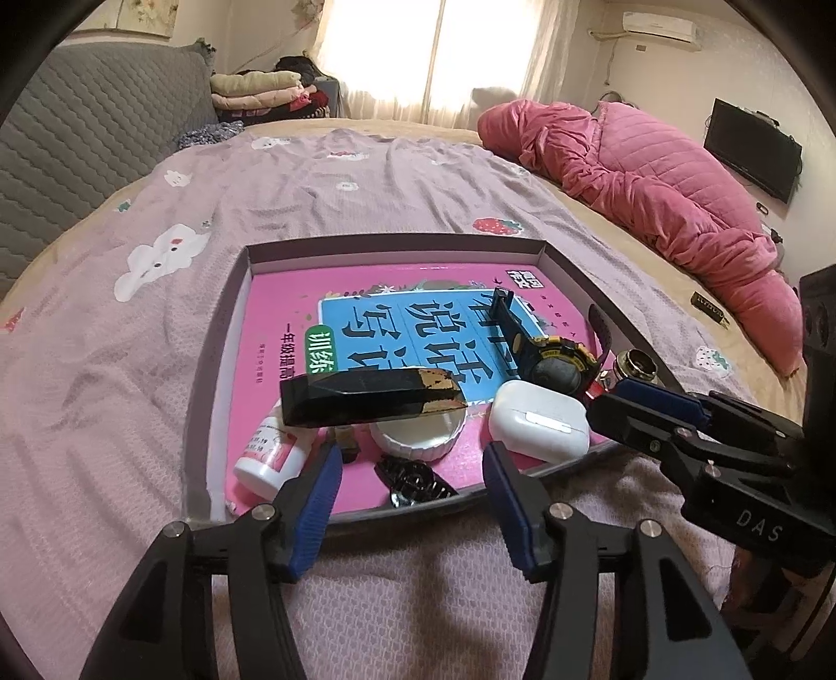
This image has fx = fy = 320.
### Range to the shallow grey cardboard box lid at (251, 258)?
240 millimeters.

### Length of the white ribbed round jar lid at (418, 431) (longest side)?
39 millimeters.

### Which one's nearer, the pink label or the white ribbed round jar lid at (418, 431)?
The pink label.

### Which one's further back, the dark metal-link watch or the pink quilted duvet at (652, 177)?
The pink quilted duvet.

### Planning a pinch grasp on the white ribbed round jar lid at (418, 431): how wide is it?
22 millimeters.

